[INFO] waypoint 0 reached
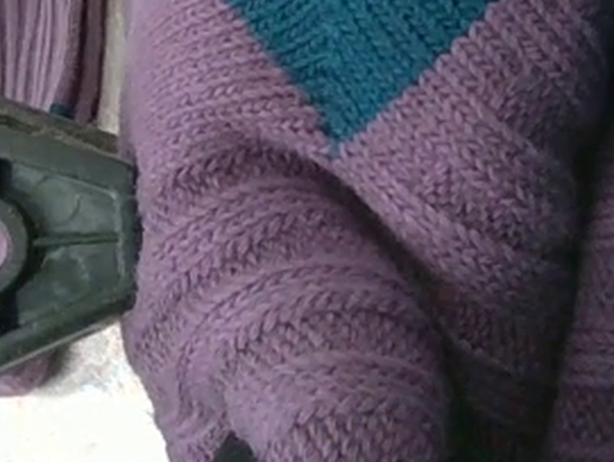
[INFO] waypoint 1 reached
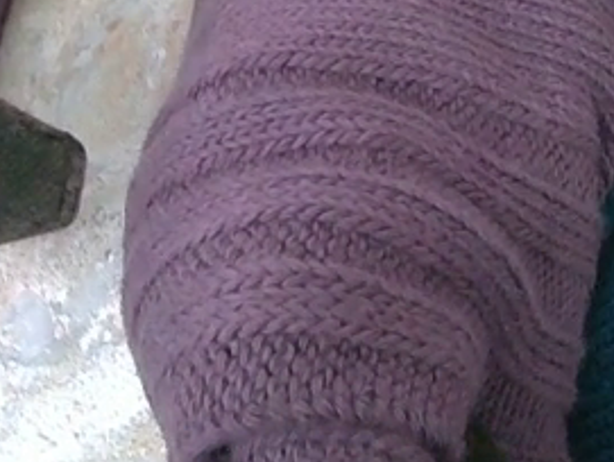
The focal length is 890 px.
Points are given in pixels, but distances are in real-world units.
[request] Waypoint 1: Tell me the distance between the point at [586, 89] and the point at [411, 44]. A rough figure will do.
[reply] 2 centimeters or so.
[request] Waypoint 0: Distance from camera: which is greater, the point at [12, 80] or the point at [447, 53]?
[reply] It would be the point at [12, 80].
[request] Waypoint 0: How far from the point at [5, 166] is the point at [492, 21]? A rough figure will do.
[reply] It's about 6 centimeters.
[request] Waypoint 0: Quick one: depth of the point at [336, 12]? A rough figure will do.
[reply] I'd estimate 8 centimeters.
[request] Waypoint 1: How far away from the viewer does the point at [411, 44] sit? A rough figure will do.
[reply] Looks like 9 centimeters.
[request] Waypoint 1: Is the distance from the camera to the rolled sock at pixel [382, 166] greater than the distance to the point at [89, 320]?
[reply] No.
